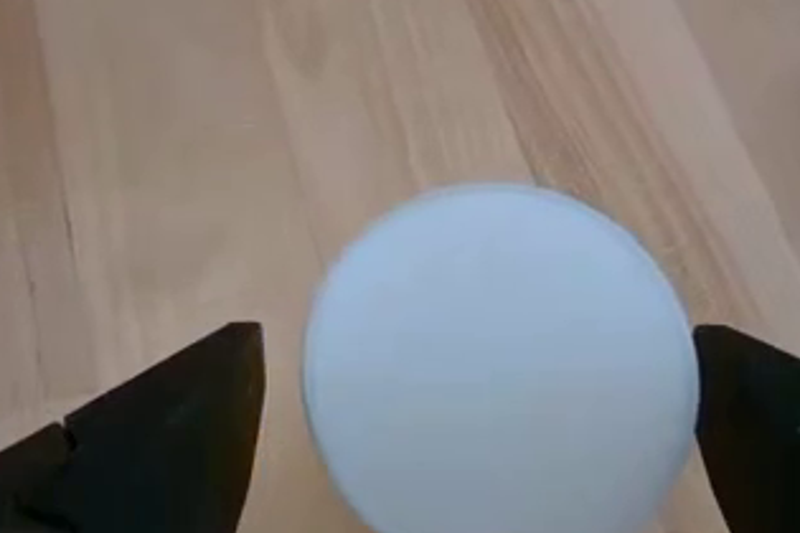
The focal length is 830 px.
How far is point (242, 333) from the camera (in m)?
0.103
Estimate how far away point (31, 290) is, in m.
0.151
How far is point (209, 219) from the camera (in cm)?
15.5
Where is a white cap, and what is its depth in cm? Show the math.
Pixel: (501, 351)
Opposite edges: (306, 381), (697, 381)
Size in pixels = 697 - 306 = 391 px
Physical size ~ 3.9 cm
Distance = focal length * physical size / size in pixels = 830 * 3.9 / 391 = 8.3 cm
